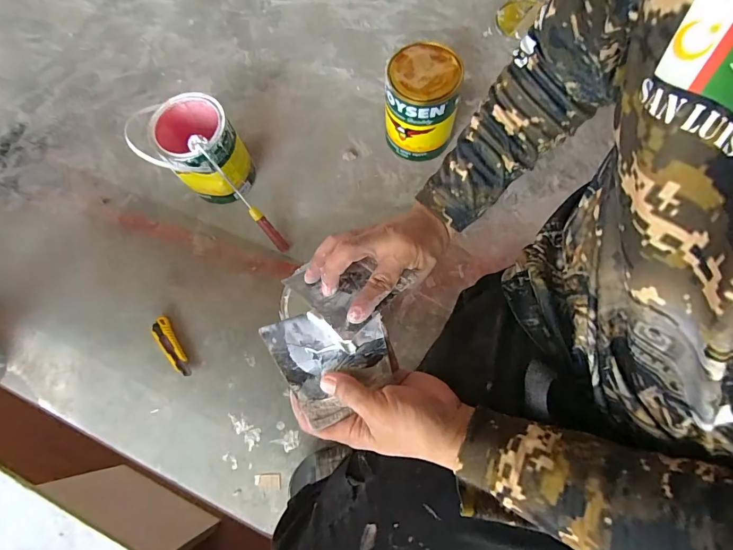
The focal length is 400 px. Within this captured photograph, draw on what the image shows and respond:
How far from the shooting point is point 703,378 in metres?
0.254

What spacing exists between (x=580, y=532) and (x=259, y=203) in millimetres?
851

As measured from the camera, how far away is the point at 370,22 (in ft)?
3.771

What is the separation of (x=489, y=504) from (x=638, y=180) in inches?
10.55

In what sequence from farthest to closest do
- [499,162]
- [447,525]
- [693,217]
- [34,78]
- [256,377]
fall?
[34,78], [256,377], [499,162], [447,525], [693,217]

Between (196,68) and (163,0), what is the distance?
29.3cm

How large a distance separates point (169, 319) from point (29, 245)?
42.9 cm

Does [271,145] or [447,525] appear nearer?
[447,525]

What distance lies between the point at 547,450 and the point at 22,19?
1690 mm

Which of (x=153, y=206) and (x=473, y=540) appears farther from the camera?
(x=153, y=206)

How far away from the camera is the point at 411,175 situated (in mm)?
990

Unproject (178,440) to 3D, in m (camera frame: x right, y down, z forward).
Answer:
(-0.384, 0.336, 0.818)

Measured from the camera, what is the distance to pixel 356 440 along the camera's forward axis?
0.342 m

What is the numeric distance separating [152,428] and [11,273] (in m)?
0.533

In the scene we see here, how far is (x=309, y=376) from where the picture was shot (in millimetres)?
361

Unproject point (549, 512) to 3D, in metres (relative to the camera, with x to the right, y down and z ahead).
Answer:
(0.133, 0.173, 0.294)

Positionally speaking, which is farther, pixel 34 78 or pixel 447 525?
pixel 34 78

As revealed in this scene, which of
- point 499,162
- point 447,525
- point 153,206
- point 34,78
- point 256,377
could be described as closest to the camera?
point 447,525

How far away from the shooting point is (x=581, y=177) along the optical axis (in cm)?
93.0

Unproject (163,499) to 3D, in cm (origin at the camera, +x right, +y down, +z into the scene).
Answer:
(-28.4, 31.4, 56.4)

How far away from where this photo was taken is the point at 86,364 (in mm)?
872

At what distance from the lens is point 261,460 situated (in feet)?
2.649

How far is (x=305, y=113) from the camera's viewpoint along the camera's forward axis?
1.058 m
